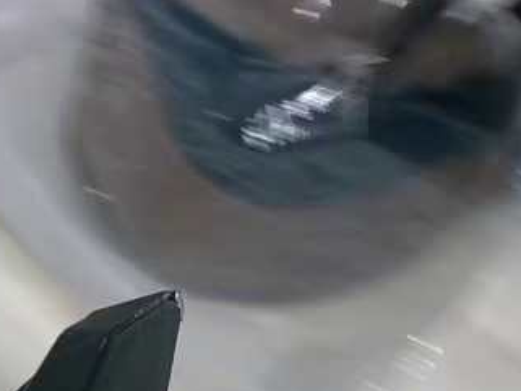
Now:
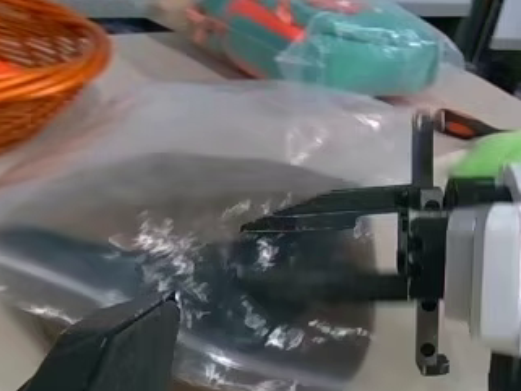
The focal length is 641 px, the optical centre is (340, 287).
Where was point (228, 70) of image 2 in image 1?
out of view
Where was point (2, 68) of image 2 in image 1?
out of view
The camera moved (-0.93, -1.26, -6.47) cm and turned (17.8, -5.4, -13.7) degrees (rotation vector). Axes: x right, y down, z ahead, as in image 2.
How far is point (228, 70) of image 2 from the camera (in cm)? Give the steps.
Match in image 1: out of view, so can't triangulate
Estimated depth ≈ 68.6 cm
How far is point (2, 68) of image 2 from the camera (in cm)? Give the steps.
Match in image 1: out of view, so can't triangulate
Estimated depth ≈ 45.2 cm
